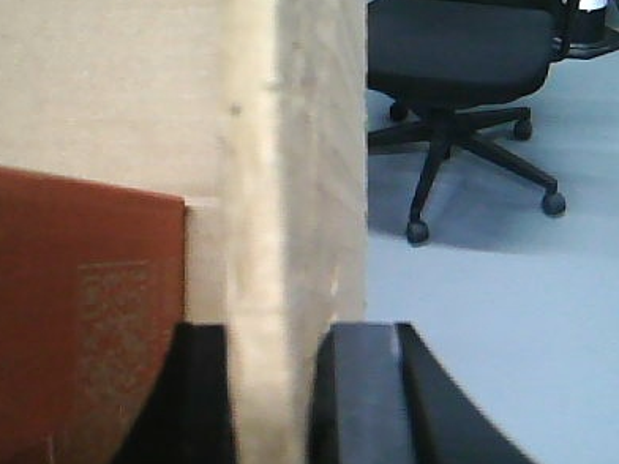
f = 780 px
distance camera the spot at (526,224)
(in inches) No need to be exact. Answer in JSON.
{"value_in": 65}
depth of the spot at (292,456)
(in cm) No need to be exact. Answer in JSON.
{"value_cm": 8}
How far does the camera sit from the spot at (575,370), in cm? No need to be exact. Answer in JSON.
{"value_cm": 140}
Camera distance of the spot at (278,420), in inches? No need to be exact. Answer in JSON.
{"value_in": 3}
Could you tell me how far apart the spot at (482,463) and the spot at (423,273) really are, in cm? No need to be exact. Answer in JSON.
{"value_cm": 152}
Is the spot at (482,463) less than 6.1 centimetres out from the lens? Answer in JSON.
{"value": false}
